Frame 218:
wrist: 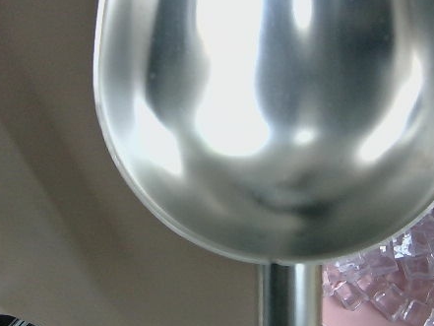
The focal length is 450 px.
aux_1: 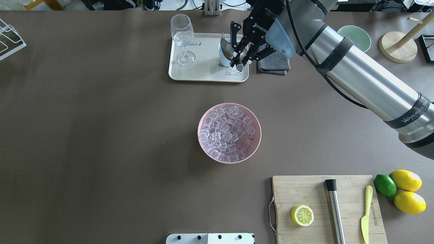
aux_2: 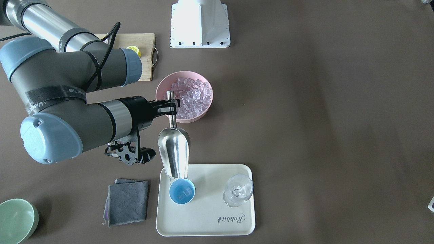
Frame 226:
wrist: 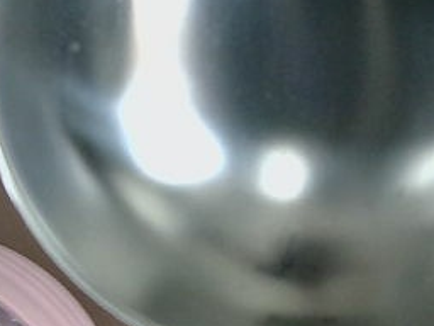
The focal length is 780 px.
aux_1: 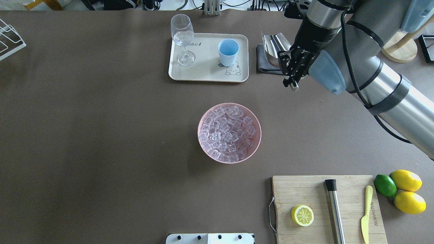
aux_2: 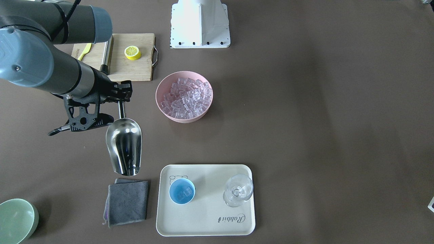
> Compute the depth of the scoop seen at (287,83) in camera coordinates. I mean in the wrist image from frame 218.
I'd say 147 millimeters.
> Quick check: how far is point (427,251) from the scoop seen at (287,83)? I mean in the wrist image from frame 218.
roughly 264 millimeters
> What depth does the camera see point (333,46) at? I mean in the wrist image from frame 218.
That's 145 millimeters.
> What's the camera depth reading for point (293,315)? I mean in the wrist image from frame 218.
It's 106 millimeters away.
